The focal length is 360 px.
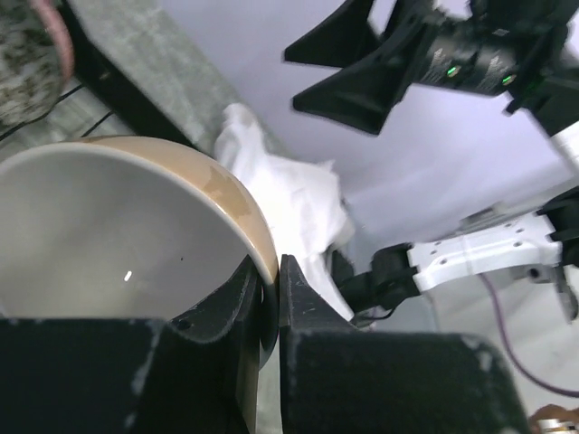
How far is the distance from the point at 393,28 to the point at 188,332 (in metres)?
0.34

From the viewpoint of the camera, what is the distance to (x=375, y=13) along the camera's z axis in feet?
1.91

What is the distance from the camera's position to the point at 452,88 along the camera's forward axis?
0.33 metres

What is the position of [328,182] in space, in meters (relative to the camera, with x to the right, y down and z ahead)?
(0.077, -0.070, 0.672)

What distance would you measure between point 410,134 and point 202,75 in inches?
16.72

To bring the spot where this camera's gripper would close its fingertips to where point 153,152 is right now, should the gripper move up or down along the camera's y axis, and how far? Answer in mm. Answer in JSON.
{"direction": "up", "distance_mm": 39}

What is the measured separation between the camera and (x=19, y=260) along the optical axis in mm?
137

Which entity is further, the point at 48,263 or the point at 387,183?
the point at 387,183

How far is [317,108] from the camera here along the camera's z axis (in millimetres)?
300

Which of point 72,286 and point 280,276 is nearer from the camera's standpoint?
point 280,276

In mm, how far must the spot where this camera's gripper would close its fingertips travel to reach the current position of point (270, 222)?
401

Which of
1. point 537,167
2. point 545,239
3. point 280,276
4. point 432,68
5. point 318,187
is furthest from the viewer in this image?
point 537,167

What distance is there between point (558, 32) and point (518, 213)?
0.62m

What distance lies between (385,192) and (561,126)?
1.647 ft

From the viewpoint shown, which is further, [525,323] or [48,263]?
[525,323]

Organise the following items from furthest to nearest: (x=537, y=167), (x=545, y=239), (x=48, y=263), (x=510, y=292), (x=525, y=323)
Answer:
(x=525, y=323) > (x=510, y=292) > (x=537, y=167) > (x=545, y=239) > (x=48, y=263)

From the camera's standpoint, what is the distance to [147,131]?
1.329 feet

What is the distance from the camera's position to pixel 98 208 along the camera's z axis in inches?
6.02

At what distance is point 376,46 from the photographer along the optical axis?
33.5 centimetres

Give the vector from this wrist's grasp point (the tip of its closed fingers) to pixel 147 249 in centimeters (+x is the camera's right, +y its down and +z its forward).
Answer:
(-6.3, -0.3, 2.3)

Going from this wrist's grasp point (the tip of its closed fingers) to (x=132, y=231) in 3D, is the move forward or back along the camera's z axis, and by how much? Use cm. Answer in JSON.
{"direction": "forward", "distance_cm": 1.9}

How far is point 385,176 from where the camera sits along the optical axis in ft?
2.65

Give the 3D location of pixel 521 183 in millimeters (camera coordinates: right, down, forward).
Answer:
(533, -83, 801)

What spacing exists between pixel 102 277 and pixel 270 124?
609mm

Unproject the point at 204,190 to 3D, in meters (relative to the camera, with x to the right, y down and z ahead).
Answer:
(-0.025, -0.009, 0.107)

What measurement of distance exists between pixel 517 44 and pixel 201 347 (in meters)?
0.38

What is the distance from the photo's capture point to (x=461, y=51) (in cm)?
30.2
